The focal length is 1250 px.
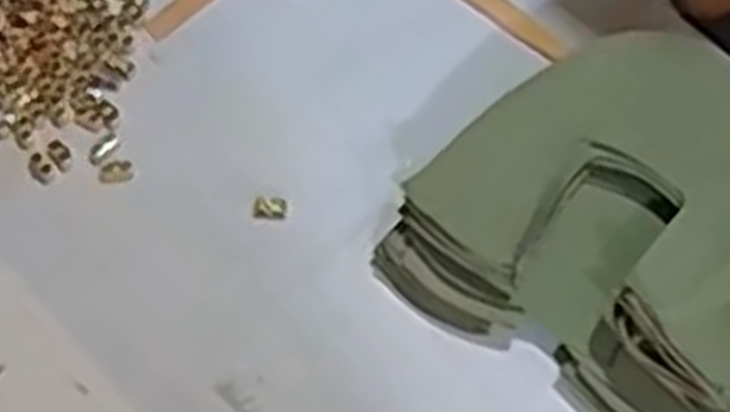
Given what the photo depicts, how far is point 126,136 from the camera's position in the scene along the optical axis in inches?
25.39

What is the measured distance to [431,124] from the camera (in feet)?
2.18

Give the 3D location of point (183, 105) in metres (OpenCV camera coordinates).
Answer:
(-0.096, -0.053, 0.657)

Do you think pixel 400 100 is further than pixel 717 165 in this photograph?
Yes

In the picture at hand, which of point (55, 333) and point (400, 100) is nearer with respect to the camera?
point (55, 333)

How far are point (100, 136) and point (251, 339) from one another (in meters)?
0.14

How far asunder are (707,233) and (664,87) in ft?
0.24

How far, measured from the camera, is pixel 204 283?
61.2 cm

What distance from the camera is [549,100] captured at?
2.016ft

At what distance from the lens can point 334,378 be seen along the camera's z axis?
59.4 cm

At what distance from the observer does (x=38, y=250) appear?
0.62m

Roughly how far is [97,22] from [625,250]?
0.30 m

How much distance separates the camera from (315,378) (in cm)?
59.3

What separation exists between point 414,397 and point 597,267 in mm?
108

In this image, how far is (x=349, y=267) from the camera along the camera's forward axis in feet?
2.04

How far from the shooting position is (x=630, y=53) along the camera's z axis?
620 millimetres

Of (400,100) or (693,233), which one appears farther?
(400,100)

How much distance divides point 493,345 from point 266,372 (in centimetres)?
10.8

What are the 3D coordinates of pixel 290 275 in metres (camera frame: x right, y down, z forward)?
(-0.037, 0.034, 0.617)

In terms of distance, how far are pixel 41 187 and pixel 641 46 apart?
30.8 centimetres

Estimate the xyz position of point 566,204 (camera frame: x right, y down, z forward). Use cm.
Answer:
(9.6, -0.1, 61.9)
